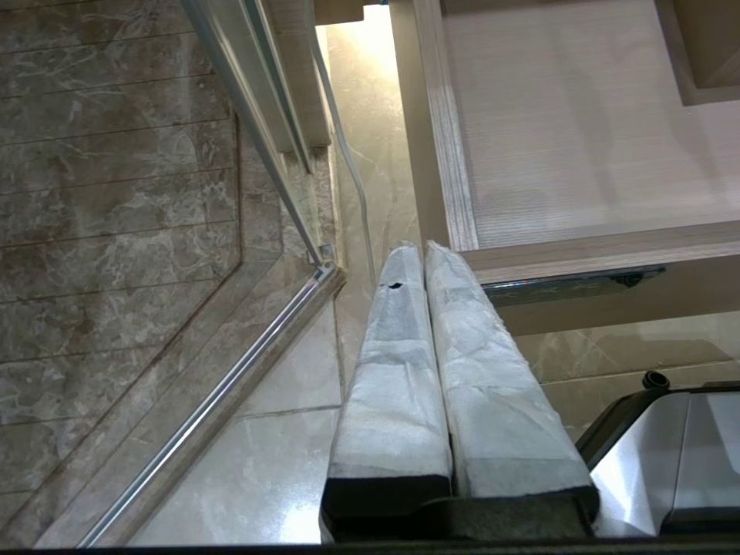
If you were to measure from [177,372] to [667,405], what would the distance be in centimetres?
54.0

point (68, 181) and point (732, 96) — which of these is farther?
point (68, 181)

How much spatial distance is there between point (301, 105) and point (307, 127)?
5.4cm

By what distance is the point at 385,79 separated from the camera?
2.505 ft

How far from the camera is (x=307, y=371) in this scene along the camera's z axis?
647 mm

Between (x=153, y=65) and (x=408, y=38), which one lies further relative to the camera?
(x=153, y=65)

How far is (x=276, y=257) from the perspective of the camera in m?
0.68

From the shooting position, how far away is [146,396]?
2.044 feet

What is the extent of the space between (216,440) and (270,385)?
9.4 centimetres

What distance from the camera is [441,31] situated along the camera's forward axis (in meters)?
0.32

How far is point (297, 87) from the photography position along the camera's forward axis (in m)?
0.55

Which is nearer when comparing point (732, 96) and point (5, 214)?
point (732, 96)

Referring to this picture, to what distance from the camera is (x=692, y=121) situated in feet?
1.45

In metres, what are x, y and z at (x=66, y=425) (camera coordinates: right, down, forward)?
(-0.378, 0.185, 0.616)

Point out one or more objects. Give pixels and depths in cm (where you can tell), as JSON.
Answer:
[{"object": "glass panel", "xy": [75, 192]}, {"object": "tiled floor", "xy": [269, 463], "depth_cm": 61.3}]

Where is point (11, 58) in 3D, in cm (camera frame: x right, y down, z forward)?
(-55.6, -33.9, 77.7)

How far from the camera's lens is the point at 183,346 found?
2.106 ft

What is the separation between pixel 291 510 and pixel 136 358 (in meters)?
0.27
